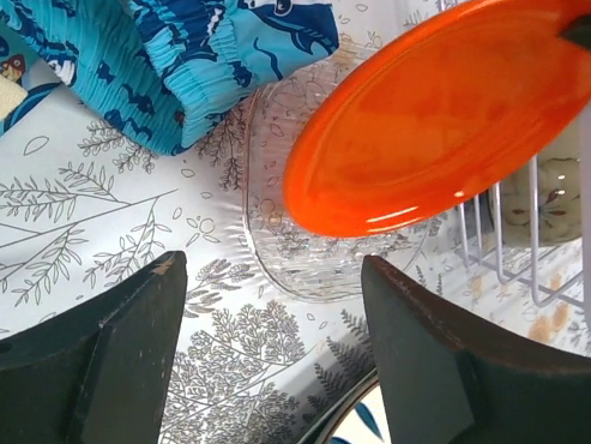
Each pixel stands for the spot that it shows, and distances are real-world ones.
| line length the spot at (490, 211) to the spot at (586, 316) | 5.0 inches |
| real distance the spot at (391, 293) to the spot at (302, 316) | 7.0 inches |
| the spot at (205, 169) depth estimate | 9.3 inches |
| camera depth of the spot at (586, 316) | 10.3 inches |
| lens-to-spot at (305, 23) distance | 8.4 inches |
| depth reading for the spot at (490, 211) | 14.7 inches |
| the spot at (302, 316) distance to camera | 11.3 inches |
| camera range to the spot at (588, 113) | 8.9 inches |
